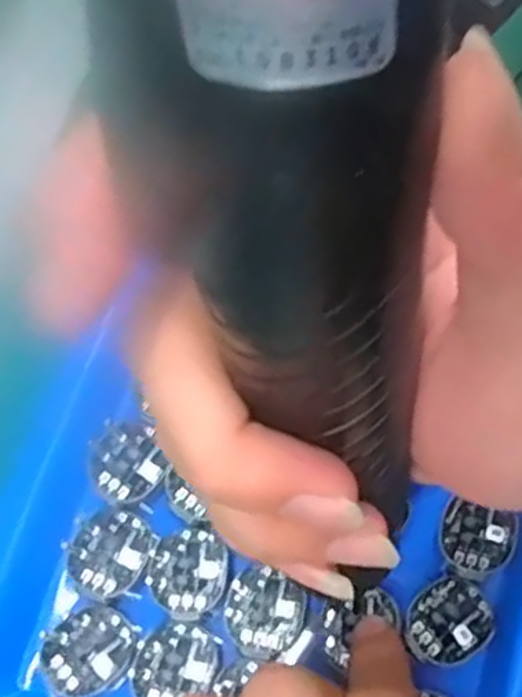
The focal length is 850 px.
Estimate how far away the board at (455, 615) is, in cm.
27.1
